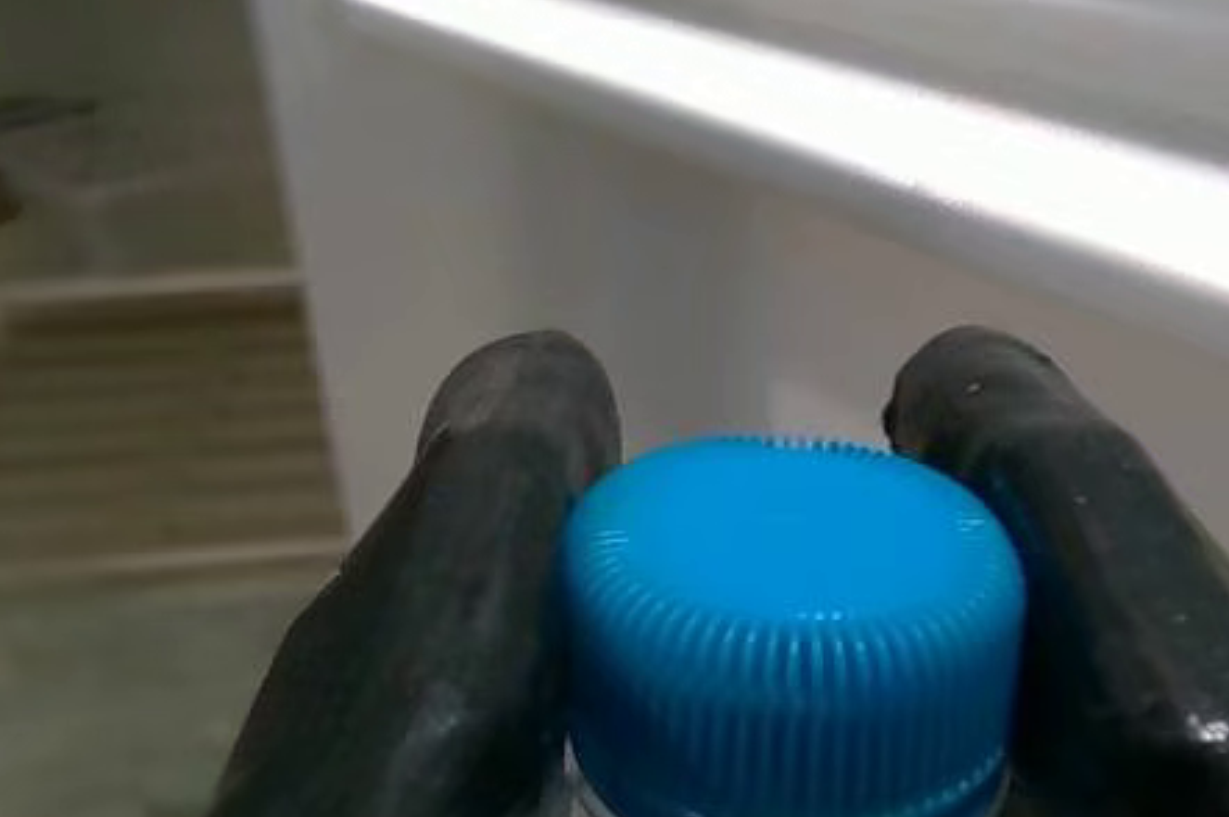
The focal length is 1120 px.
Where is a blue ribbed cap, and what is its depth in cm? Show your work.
Pixel: (793, 609)
Edge pixels: (574, 662), (1016, 662)
Size in the image = 1016 - 574 = 442 px
Actual size ≈ 2.6 cm
Depth = focal length · actual size / size in the image = 1120 · 2.6 / 442 = 6.6 cm
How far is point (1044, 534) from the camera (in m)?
0.068
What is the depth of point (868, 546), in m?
0.067
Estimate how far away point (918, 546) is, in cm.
6.7
